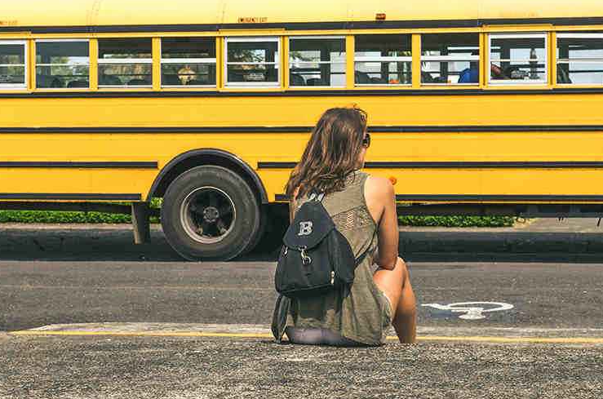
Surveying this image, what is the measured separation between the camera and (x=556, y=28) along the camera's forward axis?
1211 cm

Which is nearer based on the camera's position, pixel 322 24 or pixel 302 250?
pixel 302 250

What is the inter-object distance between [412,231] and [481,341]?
9550 millimetres

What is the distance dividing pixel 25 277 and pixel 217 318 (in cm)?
325

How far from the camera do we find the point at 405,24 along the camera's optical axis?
1227 centimetres

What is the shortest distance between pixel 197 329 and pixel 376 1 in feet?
20.7

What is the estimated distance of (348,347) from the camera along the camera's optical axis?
5743 mm

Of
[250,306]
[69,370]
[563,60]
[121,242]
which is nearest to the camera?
[69,370]

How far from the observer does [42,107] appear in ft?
42.5

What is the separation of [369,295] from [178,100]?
294 inches

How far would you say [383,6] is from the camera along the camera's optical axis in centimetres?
1233

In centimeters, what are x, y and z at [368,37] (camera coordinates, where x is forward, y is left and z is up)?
(1238, -71, 173)

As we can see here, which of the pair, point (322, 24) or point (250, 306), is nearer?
point (250, 306)

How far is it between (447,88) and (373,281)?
698 centimetres

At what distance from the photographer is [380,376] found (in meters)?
5.09

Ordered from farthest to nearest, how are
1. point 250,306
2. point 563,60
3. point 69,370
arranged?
point 563,60 > point 250,306 > point 69,370

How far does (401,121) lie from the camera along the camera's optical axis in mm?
12383

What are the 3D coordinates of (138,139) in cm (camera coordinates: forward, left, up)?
(1284, 179, 66)

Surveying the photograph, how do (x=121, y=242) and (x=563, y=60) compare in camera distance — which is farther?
(x=121, y=242)

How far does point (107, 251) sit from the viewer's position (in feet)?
47.4

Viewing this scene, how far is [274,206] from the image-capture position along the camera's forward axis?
43.0 ft

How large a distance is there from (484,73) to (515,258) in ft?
7.29

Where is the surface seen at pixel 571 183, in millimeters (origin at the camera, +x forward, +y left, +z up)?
(12275, -2858, 164)
